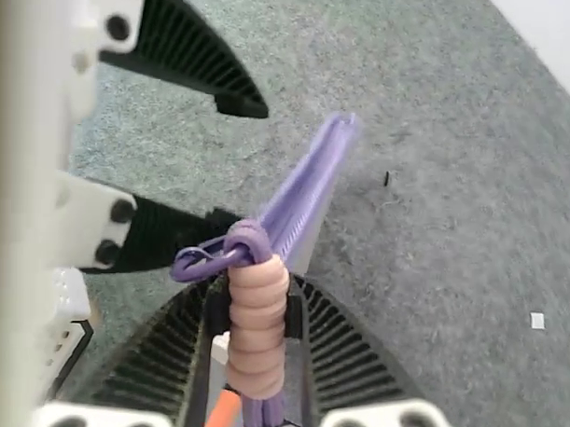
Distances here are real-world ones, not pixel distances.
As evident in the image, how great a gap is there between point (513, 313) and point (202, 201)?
0.929 feet

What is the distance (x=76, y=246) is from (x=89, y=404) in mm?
52

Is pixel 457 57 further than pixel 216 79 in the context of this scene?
Yes

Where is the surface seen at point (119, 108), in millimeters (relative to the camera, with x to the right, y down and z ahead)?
(-148, -94, 378)

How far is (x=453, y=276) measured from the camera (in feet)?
1.225

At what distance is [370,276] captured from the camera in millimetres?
364

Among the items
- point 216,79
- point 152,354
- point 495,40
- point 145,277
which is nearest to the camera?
point 152,354

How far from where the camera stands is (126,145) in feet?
1.206

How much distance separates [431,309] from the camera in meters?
0.362

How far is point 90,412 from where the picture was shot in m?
0.073

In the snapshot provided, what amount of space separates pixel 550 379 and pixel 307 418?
0.363 meters

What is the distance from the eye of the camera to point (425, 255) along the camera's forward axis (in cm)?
37.5

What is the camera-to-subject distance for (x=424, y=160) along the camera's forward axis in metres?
0.404

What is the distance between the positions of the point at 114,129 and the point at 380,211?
0.811 ft

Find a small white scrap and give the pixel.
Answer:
(536, 320)

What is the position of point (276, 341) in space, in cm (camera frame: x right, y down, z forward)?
(-0.2, 3.7, 12.4)

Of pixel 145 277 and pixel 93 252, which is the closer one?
pixel 93 252

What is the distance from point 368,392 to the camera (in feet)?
0.272
